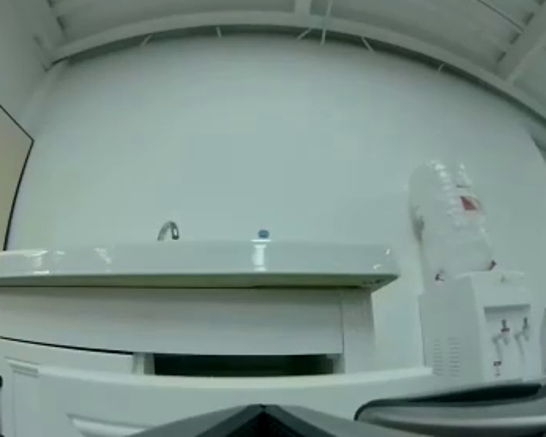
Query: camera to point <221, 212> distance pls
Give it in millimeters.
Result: 896 mm
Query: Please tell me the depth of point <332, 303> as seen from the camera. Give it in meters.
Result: 0.311 m
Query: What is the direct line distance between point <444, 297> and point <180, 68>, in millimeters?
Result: 1808 mm
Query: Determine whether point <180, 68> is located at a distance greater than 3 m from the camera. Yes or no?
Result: no
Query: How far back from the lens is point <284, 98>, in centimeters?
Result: 128.0 cm
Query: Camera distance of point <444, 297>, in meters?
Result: 0.651 m
